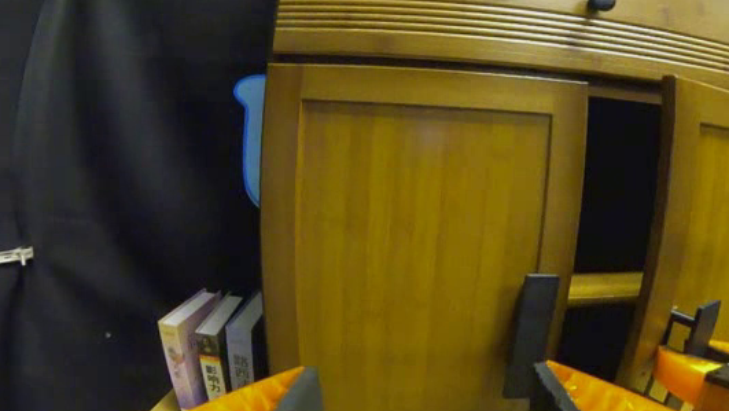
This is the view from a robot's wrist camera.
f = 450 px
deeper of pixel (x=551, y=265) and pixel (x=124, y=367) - Pixel (x=124, y=367)
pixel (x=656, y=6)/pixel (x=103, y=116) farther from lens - Pixel (x=103, y=116)
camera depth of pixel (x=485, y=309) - 38.9 centimeters
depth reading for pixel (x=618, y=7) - 31.5 centimeters
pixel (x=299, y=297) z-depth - 40.1 centimeters
